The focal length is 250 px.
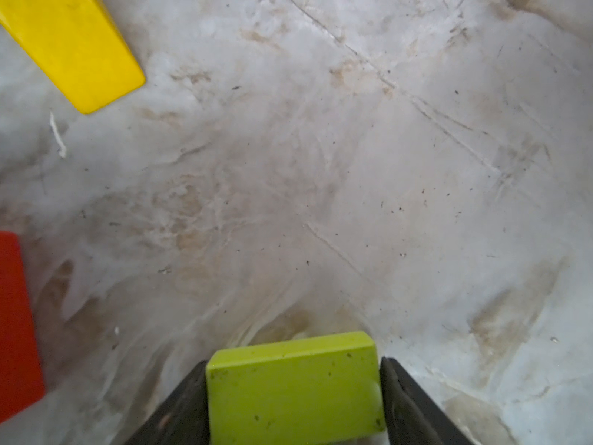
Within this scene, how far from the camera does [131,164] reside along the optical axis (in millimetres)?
105

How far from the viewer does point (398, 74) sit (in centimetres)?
11.6

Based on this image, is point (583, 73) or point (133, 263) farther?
point (583, 73)

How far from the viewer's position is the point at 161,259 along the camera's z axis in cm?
10.1

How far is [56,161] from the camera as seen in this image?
103mm

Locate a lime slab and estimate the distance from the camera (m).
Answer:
(294,388), 0.082 m

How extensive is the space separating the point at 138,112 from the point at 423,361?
0.15m

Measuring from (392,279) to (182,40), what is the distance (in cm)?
13.2

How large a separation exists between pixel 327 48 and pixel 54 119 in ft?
0.39

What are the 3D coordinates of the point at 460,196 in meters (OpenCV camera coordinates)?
(0.074, -0.011, 0.112)

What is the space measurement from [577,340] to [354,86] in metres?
0.14

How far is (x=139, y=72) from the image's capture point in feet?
0.35

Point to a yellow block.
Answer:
(75, 50)

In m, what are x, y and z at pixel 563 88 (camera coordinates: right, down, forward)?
(0.127, -0.060, 0.120)

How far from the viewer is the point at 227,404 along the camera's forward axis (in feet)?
0.27

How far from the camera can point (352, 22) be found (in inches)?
4.63

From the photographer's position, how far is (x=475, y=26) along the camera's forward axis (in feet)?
0.40

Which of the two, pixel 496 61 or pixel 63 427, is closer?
pixel 63 427
